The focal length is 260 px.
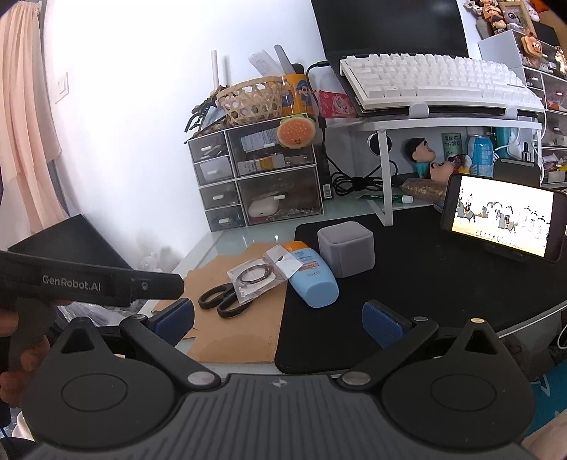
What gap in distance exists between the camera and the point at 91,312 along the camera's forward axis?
47.7 centimetres

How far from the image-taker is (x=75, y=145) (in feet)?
2.065

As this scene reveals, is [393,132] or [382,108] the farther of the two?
[393,132]

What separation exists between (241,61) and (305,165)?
32.2 centimetres

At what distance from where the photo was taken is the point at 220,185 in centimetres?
47.7

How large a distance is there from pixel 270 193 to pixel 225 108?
0.177 metres

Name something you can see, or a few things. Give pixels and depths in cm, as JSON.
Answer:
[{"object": "blue tube", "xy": [311, 274], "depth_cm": 24.7}, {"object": "shelf leg", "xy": [385, 177], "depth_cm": 33.5}, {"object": "grey box", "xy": [345, 252], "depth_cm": 25.9}]

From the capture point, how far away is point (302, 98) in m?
0.467

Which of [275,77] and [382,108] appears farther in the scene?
[275,77]

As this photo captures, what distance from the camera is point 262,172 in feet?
1.519

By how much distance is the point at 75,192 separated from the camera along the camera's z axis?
697mm

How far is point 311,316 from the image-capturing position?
0.226m

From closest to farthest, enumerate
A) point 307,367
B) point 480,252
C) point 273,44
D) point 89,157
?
point 307,367 → point 480,252 → point 273,44 → point 89,157

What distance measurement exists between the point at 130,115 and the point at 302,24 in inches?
20.00

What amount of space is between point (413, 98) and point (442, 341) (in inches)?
12.81

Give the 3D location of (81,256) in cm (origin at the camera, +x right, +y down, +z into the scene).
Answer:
(-59.8, 5.4, 62.6)

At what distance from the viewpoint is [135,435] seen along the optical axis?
0.032 meters

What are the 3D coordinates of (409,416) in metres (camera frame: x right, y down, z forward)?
(0.026, 0.036, 0.039)
